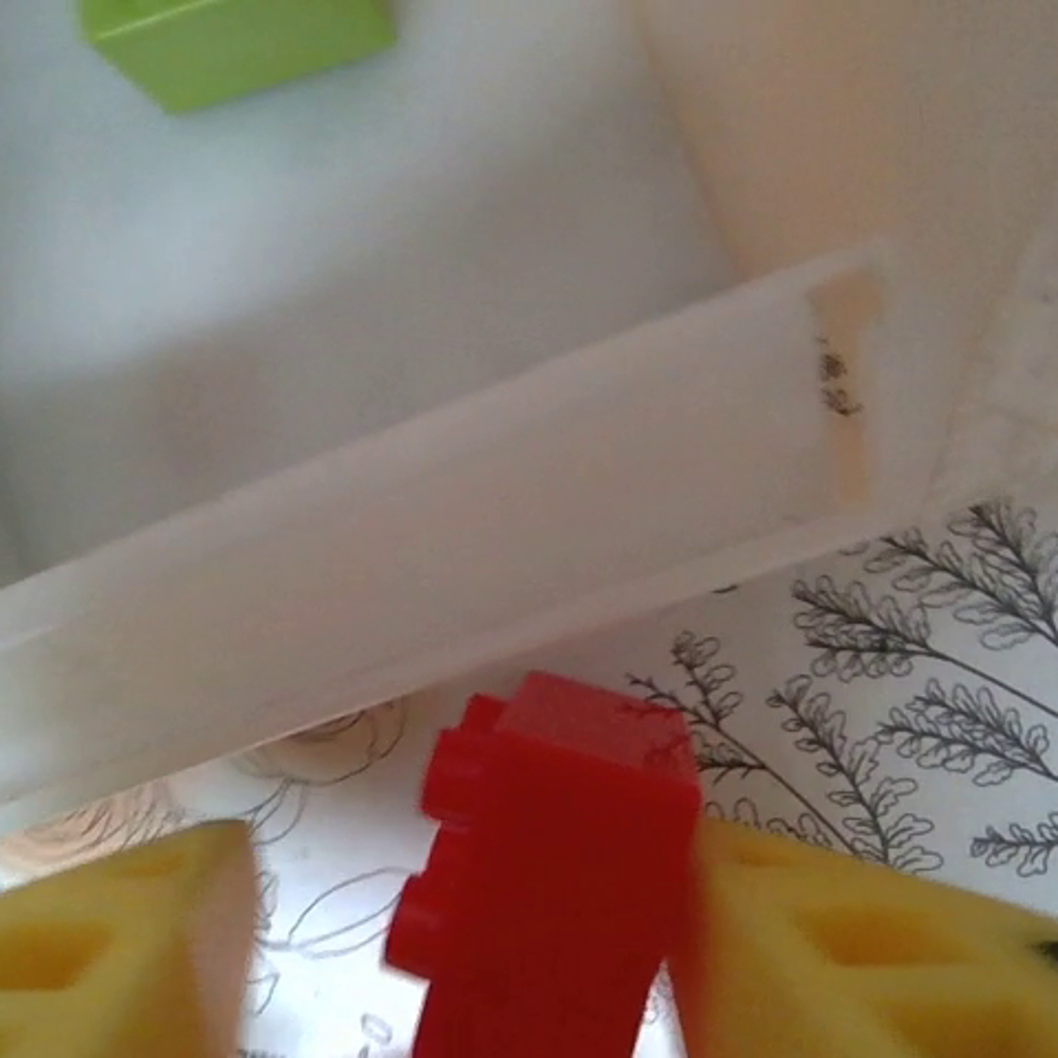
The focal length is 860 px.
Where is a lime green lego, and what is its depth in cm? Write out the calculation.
Pixel: (197, 54)
Edge pixels: (104, 56), (364, 56)
Size in the image = 364 - 104 = 260 px
Physical size ≈ 3.1 cm
Distance from the camera = focal length × physical size / size in the image = 860 × 3.1 / 260 = 10.3 cm
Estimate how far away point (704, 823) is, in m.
0.086
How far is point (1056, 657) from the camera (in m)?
0.094
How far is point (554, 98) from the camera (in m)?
0.102
